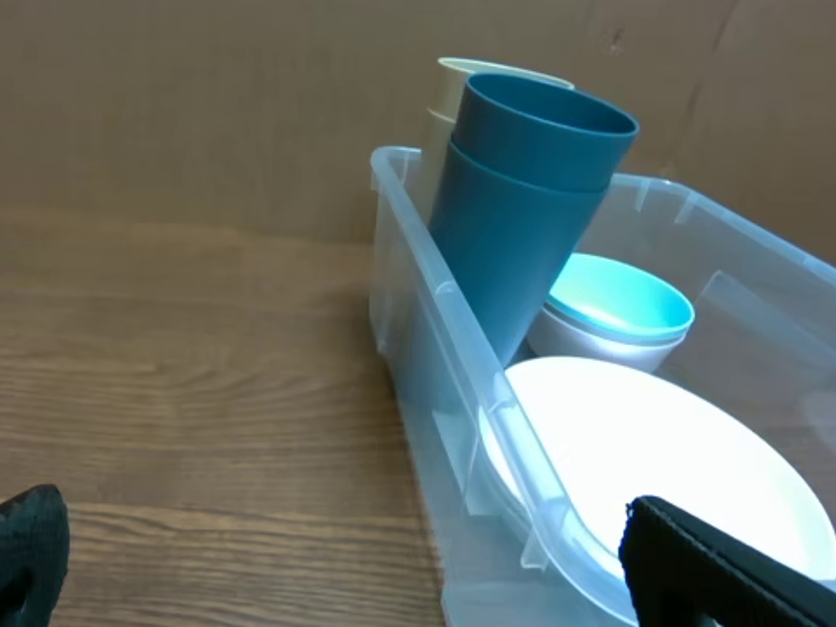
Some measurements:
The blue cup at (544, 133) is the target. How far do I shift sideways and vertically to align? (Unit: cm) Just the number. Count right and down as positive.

(9, -3)

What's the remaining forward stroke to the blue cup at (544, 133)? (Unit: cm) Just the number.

19

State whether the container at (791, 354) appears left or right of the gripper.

right

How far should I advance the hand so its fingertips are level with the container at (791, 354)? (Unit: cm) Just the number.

25

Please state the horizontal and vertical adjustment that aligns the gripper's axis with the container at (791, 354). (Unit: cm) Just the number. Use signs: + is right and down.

(29, 11)

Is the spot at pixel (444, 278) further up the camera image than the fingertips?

yes

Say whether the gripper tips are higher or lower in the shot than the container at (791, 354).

lower

